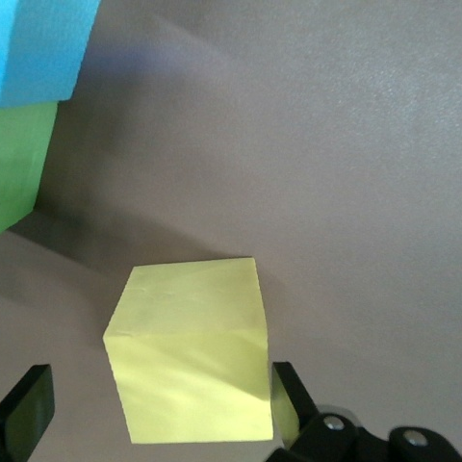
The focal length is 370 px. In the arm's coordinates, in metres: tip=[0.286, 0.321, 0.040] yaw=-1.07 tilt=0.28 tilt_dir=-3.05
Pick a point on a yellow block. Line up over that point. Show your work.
Yellow block: at (191, 357)
Going straight down, the gripper lands at: (163, 368)
Gap right in the image ~ 0.013 m
Gap up in the image ~ 0.018 m
Image right, in the arm's axes = (cos(yaw), sin(yaw)) = (cos(-1.07), sin(-1.07)) = (0.480, -0.877)
Image up, in the arm's axes = (-sin(yaw), cos(yaw)) = (0.877, 0.480)
Move = gap right * image right + gap up * image up = 0.013 * (0.480, -0.877) + 0.018 * (0.877, 0.480) = (0.022, -0.003) m
Target = tip + move = (0.286, 0.321) + (0.022, -0.003) = (0.308, 0.318) m
Distance to move = sqrt(0.022**2 + (-0.003)**2) = 0.022 m
Lined up before moving (within 0.02 m)? 0.022 >= 0.02, so no
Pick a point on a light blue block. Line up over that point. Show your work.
Light blue block: at (4, 43)
Going straight down, the gripper lands at: (163, 368)
Gap right in the image ~ -0.042 m
Gap up in the image ~ 0.128 m
Image right, in the arm's axes = (cos(yaw), sin(yaw)) = (cos(-1.07), sin(-1.07)) = (0.480, -0.877)
Image up, in the arm's axes = (-sin(yaw), cos(yaw)) = (0.877, 0.480)
Move = gap right * image right + gap up * image up = -0.042 * (0.480, -0.877) + 0.128 * (0.877, 0.480) = (0.092, 0.098) m
Target = tip + move = (0.286, 0.321) + (0.092, 0.098) = (0.378, 0.419) m
Distance to move = sqrt(0.092**2 + 0.098**2) = 0.134 m
Lined up before moving (within 0.02 m)? 0.134 >= 0.02, so no
